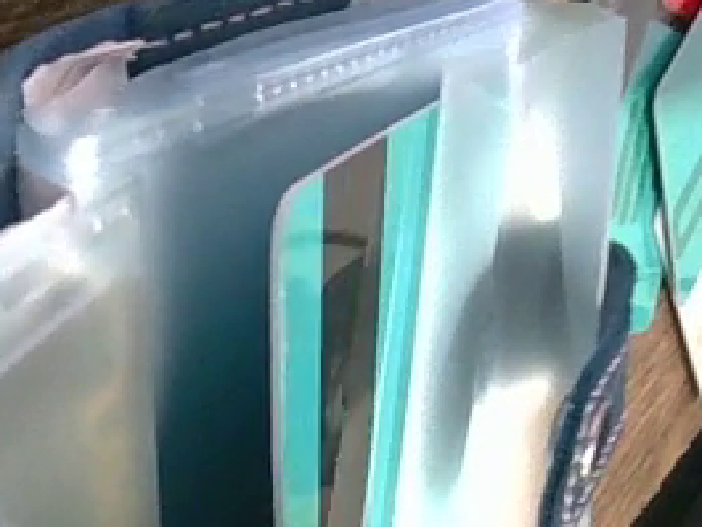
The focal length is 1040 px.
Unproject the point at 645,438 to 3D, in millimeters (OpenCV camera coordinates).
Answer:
(63, 38, 225)

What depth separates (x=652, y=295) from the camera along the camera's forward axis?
20.2 cm

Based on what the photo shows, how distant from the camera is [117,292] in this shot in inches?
2.77

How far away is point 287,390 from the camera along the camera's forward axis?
0.08m

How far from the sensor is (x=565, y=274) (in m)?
0.12

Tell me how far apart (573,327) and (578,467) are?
0.02 meters

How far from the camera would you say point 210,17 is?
8.2cm

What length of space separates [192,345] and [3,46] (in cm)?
2.5

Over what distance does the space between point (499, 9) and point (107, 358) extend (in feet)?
0.18

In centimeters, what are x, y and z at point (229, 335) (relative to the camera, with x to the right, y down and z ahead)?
(-0.9, 0.5, 7.9)

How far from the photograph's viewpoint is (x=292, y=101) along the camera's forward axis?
0.261 feet

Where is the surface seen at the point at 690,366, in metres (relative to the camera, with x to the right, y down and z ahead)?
(0.078, 0.024, 0.241)

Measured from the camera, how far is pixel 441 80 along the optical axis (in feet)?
0.31

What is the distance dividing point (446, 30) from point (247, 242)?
0.03 m

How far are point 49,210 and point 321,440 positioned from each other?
0.104 ft

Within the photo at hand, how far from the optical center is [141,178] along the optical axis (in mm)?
69

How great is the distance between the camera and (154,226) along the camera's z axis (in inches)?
2.80
